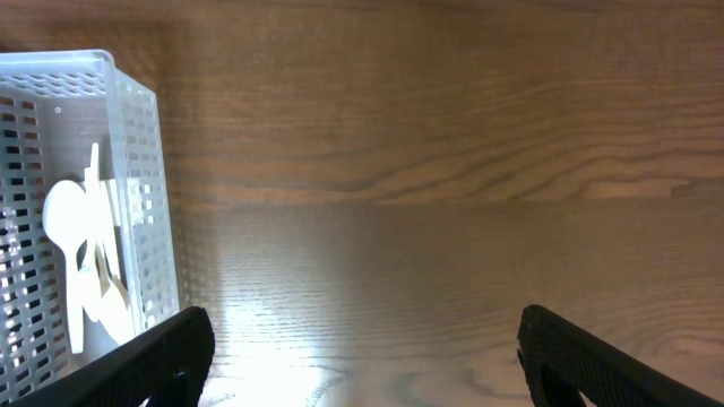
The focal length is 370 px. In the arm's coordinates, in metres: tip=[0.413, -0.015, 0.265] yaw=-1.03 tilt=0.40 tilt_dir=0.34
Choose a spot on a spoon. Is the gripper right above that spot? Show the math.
Spoon: at (66, 199)
Going straight down, the gripper lands at: (336, 225)
Gap right in the picture ≈ -0.252 m
Gap up in the picture ≈ 0.024 m
Picture right, in the arm's axes = (cos(yaw), sin(yaw)) = (cos(-1.03), sin(-1.03)) = (0.515, -0.857)
Picture up, in the arm's axes = (-sin(yaw), cos(yaw)) = (0.857, 0.515)
Move = gap right * picture right + gap up * picture up = -0.252 * (0.515, -0.857) + 0.024 * (0.857, 0.515) = (-0.109, 0.228) m
Goal = tip + move = (0.413, -0.015) + (-0.109, 0.228) = (0.304, 0.213) m
Length of the move = sqrt((-0.109)^2 + 0.228^2) = 0.253 m
Lined up (within 0.02 m)? 0.253 >= 0.02, so no
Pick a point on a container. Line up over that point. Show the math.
Container: at (74, 103)
Going straight down, the gripper lands at: (336, 225)
Gap right in the picture ≈ -0.247 m
Gap up in the picture ≈ 0.115 m
Picture right, in the arm's axes = (cos(yaw), sin(yaw)) = (cos(-1.03), sin(-1.03)) = (0.515, -0.857)
Picture up, in the arm's axes = (-sin(yaw), cos(yaw)) = (0.857, 0.515)
Move = gap right * picture right + gap up * picture up = -0.247 * (0.515, -0.857) + 0.115 * (0.857, 0.515) = (-0.029, 0.271) m
Goal = tip + move = (0.413, -0.015) + (-0.029, 0.271) = (0.384, 0.256) m
Length of the move = sqrt((-0.029)^2 + 0.271^2) = 0.273 m
Lined up before moving (within 0.02 m)? 0.273 >= 0.02, so no
